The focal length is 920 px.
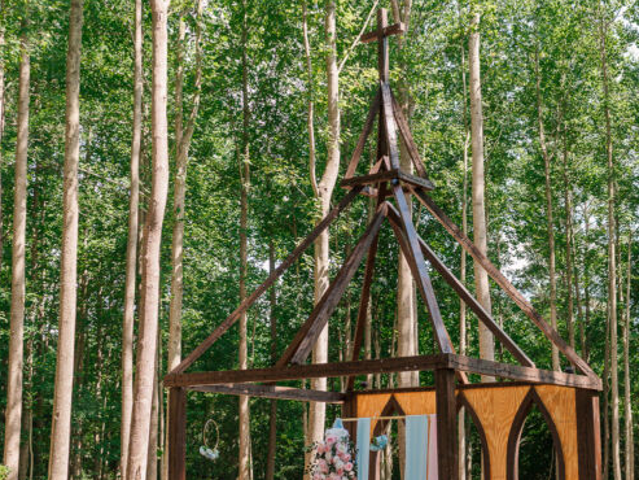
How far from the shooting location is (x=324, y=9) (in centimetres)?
1462

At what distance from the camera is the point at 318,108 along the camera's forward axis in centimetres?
1605

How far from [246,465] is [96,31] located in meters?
9.50

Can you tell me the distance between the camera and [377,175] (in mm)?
9083

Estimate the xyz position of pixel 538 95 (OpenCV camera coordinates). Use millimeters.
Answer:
(5441, -3582, 22722)

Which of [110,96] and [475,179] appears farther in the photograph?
[110,96]

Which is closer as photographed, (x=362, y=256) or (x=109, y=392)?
(x=362, y=256)

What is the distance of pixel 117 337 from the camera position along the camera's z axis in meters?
27.3

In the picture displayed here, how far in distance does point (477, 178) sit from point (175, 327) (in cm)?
672

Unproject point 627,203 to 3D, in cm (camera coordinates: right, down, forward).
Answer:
(903, -108, 2672)

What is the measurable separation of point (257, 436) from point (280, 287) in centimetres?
600

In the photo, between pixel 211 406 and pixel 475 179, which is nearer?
pixel 475 179

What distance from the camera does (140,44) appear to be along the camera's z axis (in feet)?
53.6

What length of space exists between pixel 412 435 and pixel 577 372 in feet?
6.29

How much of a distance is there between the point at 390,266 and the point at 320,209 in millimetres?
13228

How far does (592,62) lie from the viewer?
22.9 meters

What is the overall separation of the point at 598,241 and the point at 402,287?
1406cm

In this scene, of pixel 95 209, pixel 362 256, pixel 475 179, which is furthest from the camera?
pixel 95 209

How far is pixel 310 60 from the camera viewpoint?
15155mm

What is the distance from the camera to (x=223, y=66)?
21379mm

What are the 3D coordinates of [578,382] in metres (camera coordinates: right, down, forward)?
(2.37, 1.30, 8.32)

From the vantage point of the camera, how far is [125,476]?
1216cm

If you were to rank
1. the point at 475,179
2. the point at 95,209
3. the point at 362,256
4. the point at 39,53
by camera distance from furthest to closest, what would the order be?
the point at 95,209 > the point at 39,53 > the point at 475,179 > the point at 362,256
